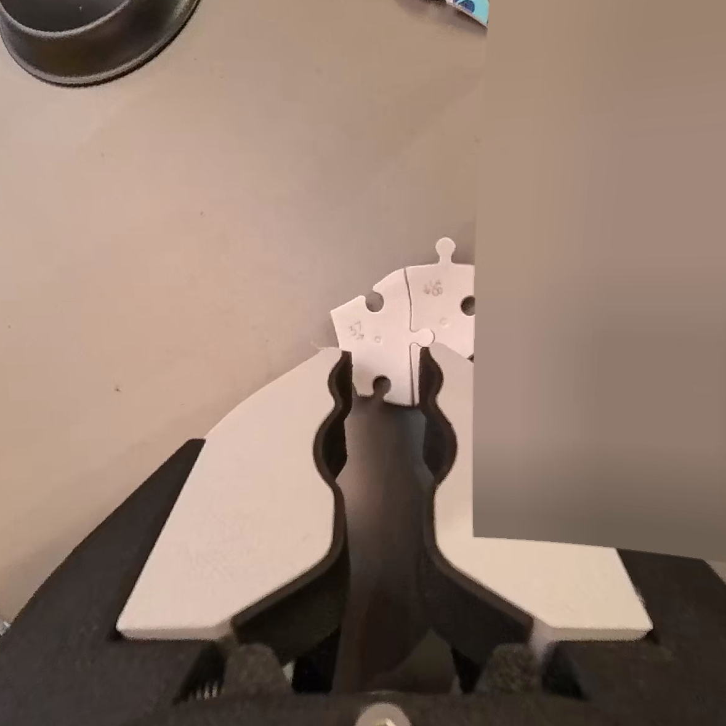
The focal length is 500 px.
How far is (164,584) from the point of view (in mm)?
67

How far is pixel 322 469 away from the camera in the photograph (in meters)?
0.09

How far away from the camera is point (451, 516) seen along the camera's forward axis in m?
0.08

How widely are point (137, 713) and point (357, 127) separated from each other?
0.17m

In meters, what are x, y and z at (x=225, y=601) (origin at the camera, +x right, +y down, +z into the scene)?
(-0.018, 0.032, 0.064)

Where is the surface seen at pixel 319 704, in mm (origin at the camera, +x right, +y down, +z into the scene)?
(-4, 36, 50)

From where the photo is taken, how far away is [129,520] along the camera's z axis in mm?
78

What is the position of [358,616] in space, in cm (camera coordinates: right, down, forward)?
(-0.1, 7.2, 13.6)

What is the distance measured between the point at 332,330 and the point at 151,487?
0.08 metres

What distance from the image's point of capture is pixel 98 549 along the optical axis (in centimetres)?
7.3

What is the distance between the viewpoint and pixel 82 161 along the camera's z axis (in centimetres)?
19.2

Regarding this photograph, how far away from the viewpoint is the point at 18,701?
2.17 inches

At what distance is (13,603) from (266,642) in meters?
0.14

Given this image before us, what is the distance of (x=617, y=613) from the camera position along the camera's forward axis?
0.199 feet

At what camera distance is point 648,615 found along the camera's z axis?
0.06 metres
